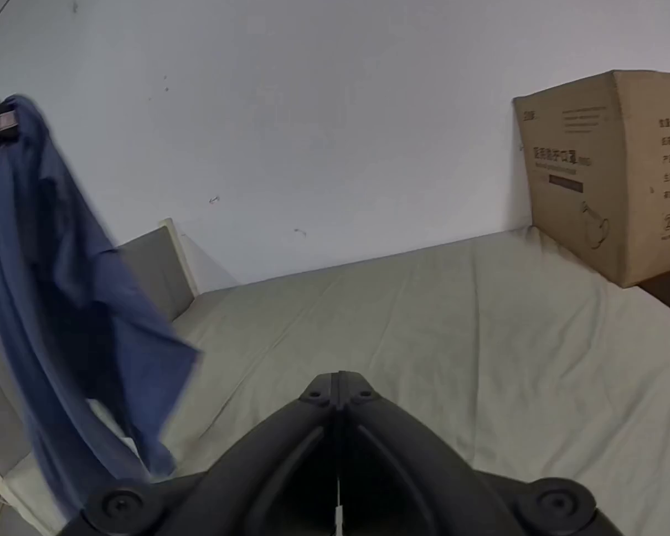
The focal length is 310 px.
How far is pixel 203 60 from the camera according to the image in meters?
1.036

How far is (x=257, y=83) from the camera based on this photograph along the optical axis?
1.053m

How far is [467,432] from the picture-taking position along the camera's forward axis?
0.400 metres

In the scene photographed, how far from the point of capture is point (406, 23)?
89.1 cm

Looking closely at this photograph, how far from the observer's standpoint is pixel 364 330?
751 millimetres

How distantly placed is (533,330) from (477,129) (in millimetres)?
793

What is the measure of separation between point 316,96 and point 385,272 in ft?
2.271

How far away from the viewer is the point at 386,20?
89.7cm

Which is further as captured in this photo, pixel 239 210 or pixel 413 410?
pixel 239 210

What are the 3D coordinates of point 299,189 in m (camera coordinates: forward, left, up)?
(1.190, 0.139, 0.306)

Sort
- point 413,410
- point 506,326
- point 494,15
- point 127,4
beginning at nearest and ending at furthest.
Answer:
point 413,410
point 506,326
point 494,15
point 127,4

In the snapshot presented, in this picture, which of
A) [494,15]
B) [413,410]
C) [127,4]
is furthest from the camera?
[127,4]

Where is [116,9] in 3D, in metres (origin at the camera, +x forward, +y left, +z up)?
(0.957, 1.121, 1.282)

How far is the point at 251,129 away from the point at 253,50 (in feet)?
1.070

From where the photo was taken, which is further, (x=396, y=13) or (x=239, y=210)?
(x=239, y=210)

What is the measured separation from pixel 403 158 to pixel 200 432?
41.42 inches

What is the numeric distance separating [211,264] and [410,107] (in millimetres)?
1073

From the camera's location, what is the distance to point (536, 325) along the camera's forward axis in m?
0.561

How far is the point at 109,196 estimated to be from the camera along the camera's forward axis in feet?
4.377

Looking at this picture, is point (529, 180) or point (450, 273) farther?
point (529, 180)

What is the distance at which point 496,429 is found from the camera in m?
0.384

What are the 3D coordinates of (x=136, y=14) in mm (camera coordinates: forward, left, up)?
(968, 964, 1193)

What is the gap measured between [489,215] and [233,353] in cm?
102.2
